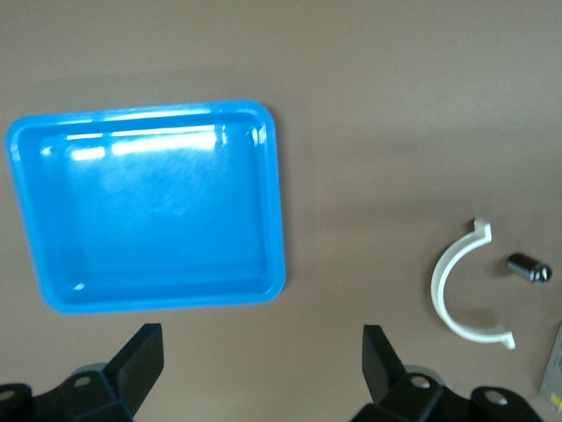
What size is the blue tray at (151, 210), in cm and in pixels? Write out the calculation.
Actual size ≈ 33.2 cm
Edges: (24, 218), (279, 199)
Size in pixels = sqrt((279 - 24)^2 + (218 - 199)^2) = 256 px
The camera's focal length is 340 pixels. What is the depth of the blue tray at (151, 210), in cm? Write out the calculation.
Distance = focal length * actual size / size in pixels = 340 * 33.2 / 256 = 44.1 cm
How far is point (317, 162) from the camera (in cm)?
45.2
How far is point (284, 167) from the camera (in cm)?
45.3
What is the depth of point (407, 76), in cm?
43.0
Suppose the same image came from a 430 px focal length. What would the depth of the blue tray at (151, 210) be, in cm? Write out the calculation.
Distance = focal length * actual size / size in pixels = 430 * 33.2 / 256 = 55.8 cm
